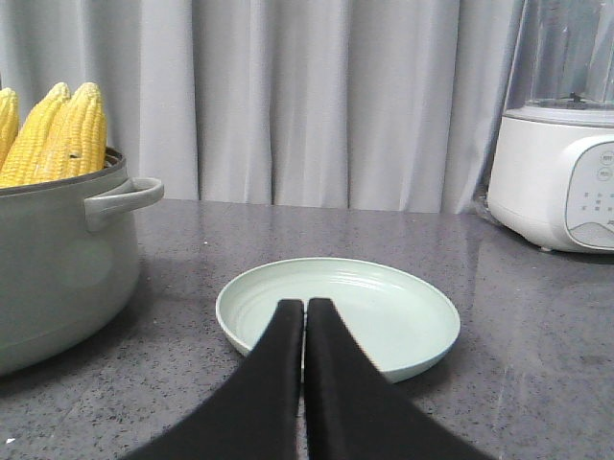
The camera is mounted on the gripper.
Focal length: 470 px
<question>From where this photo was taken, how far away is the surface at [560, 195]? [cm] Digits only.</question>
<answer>56.9</answer>
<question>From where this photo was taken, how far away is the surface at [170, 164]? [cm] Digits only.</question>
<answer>78.7</answer>
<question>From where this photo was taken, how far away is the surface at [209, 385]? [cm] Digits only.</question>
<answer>33.1</answer>
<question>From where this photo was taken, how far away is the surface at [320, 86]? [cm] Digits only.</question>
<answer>74.0</answer>
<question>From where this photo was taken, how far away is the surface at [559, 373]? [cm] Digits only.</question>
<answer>36.6</answer>
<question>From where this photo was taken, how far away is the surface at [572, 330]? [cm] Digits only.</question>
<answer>43.0</answer>
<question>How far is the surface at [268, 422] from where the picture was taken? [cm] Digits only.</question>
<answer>6.7</answer>
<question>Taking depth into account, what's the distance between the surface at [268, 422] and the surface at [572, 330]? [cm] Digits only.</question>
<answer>44.2</answer>
